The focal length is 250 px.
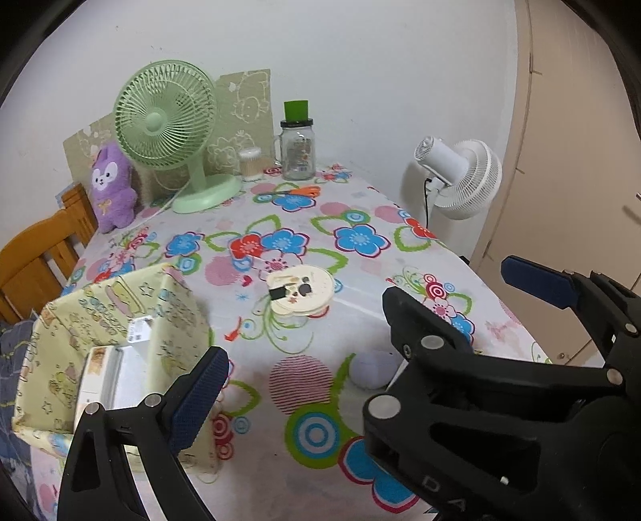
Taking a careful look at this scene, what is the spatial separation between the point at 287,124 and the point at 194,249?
12.49 inches

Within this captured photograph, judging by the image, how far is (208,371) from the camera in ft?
0.299

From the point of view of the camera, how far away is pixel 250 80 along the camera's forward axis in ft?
1.411

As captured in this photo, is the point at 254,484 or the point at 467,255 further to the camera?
the point at 467,255

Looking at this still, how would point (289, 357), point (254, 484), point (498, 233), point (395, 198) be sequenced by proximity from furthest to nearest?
point (498, 233) > point (395, 198) > point (289, 357) > point (254, 484)

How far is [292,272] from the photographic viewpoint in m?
0.292

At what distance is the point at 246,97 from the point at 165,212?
339 mm

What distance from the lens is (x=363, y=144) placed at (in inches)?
25.86

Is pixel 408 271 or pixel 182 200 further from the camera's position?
pixel 182 200

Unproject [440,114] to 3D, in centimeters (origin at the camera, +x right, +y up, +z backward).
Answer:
(41.0, 57.9, -64.2)

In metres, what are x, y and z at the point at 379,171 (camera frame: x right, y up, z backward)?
(0.188, 0.357, -0.740)

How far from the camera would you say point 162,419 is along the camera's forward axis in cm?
6.1

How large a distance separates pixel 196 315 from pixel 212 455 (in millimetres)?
127

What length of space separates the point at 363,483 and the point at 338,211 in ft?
1.272

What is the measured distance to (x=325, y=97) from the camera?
525 millimetres

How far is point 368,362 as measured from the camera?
20.8 cm

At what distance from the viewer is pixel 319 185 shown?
50.3 cm
